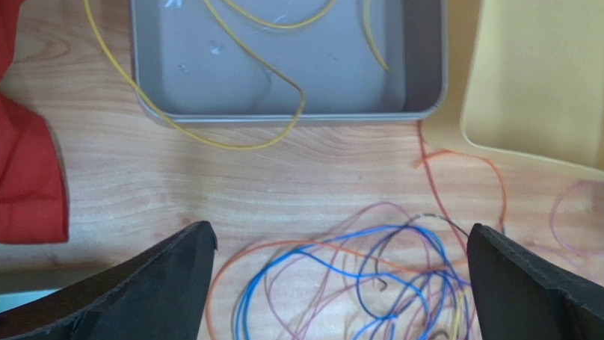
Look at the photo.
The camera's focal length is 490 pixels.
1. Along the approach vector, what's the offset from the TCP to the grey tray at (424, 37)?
20.1 cm.
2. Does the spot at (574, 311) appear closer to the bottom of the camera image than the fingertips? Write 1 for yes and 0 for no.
1.
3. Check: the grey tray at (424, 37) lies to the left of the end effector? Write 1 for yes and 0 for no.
0
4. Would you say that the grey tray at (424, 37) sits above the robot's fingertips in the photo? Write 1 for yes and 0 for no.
1.
